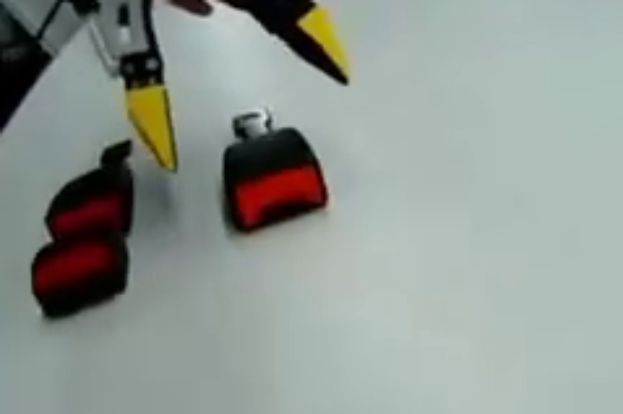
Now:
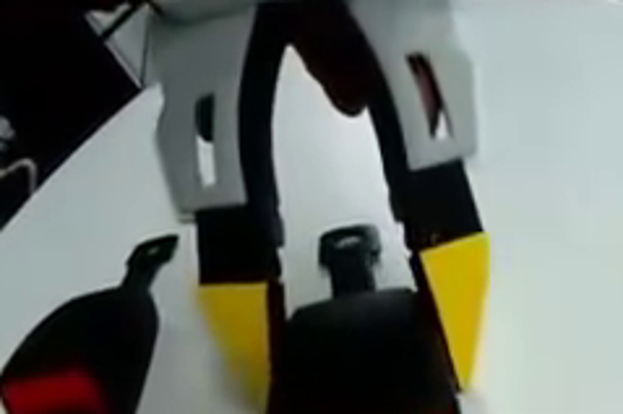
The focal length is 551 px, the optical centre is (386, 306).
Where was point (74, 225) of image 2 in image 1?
[43, 152]
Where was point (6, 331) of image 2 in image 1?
[17, 219]
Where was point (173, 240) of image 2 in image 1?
[128, 145]
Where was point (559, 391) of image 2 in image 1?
[373, 167]
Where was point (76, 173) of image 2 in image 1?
[26, 121]
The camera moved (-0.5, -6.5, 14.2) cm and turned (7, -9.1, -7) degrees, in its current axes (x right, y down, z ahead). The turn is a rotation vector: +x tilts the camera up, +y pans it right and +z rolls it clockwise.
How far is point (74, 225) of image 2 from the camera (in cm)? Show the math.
Same point in image 1: (43, 152)
Lens distortion: too large to triangulate
Depth ≈ 35.9 cm
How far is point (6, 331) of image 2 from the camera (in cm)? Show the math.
Same point in image 1: (17, 219)
Lens distortion: too large to triangulate
Depth ≈ 24.9 cm
